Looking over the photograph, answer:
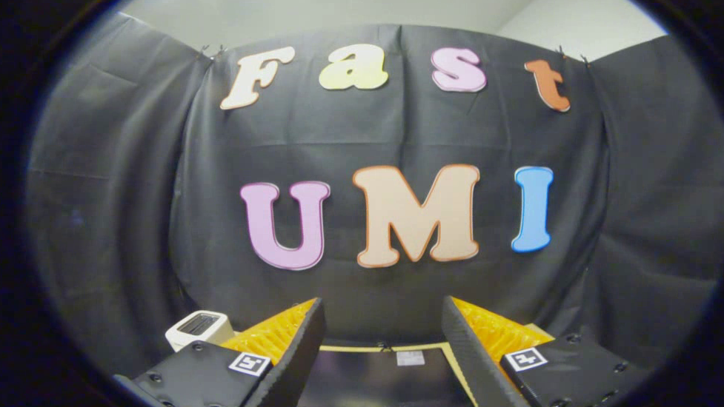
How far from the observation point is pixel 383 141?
69.9cm

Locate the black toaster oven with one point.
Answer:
[382,394]

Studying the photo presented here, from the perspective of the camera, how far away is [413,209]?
2.213ft

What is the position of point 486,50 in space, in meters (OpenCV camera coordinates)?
(0.483, -0.730, 0.702)

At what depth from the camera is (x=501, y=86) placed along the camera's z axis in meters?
0.69

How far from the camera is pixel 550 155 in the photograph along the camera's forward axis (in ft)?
2.16

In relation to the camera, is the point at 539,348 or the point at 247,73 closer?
the point at 539,348

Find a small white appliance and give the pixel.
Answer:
(198, 329)

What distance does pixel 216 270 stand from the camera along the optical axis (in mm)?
739

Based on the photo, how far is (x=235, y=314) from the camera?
0.73 meters

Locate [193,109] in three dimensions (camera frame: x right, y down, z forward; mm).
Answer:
(-734, -456, 775)

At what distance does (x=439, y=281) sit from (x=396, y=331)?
0.25m

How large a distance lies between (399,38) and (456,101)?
39.7cm

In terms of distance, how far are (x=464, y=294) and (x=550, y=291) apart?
38.2 centimetres

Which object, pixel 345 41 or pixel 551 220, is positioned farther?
pixel 345 41

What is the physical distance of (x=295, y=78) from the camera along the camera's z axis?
751mm

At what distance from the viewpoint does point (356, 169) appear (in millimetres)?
701

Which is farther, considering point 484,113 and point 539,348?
point 484,113

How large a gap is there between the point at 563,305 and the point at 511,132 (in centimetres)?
84.6
